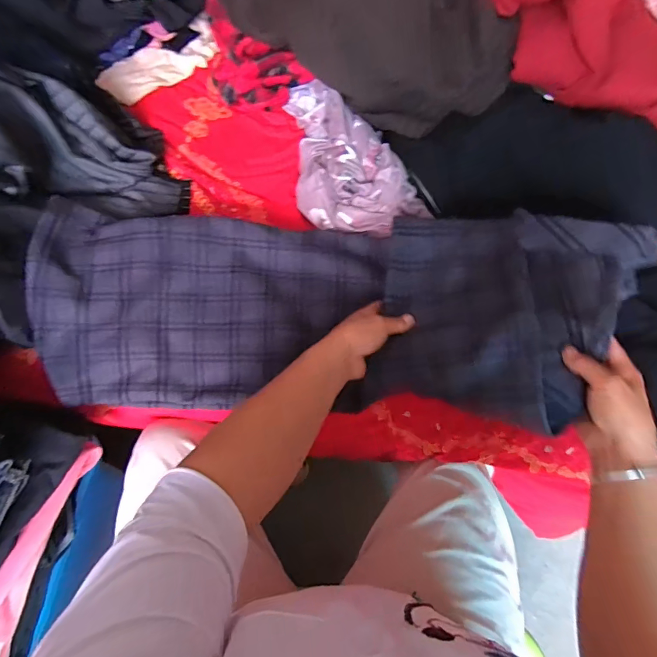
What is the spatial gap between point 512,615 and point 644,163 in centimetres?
59.1

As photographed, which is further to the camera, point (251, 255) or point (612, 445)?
point (251, 255)

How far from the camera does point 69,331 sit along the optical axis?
490 mm

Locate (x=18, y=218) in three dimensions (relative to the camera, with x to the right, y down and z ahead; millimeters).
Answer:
(-370, -131, 497)

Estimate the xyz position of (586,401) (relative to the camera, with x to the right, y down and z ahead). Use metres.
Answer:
(0.251, 0.072, 0.398)

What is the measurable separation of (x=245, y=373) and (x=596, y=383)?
1.253 feet

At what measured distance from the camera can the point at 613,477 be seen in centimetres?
37.3

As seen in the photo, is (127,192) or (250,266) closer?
(250,266)

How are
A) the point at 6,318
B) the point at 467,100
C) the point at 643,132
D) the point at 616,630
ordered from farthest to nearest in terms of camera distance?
the point at 467,100 > the point at 643,132 > the point at 6,318 > the point at 616,630

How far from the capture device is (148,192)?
2.015 feet

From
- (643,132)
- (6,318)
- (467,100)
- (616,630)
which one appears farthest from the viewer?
(467,100)

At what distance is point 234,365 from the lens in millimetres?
523

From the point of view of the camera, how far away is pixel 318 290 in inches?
21.60

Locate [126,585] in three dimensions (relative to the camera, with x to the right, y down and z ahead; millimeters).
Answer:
(-114, 145, 229)

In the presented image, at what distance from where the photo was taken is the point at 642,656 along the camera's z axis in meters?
0.329

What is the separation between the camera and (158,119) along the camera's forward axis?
2.348 ft

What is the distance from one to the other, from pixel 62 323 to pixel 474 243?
0.506m

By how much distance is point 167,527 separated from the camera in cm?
27.0

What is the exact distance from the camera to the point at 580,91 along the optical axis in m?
0.565

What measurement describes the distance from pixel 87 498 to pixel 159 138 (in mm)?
580

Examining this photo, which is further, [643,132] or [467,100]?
[467,100]

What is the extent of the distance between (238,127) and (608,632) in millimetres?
821

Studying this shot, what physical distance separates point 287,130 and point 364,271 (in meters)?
0.336
